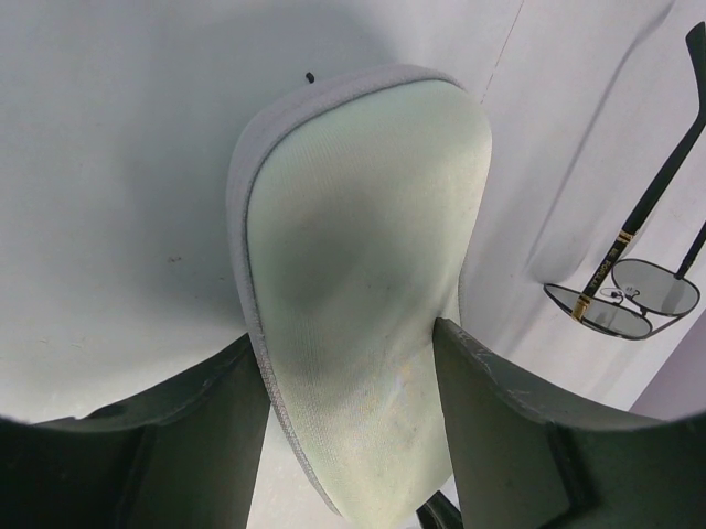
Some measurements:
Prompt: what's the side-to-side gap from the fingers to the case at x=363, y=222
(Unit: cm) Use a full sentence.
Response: The arm's lateral step to align the jaws with the case at x=363, y=222 is 0.4 cm to the right.

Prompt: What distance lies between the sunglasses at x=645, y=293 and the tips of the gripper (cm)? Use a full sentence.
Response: From the end effector fingertips to the sunglasses at x=645, y=293 it is 23.1 cm.

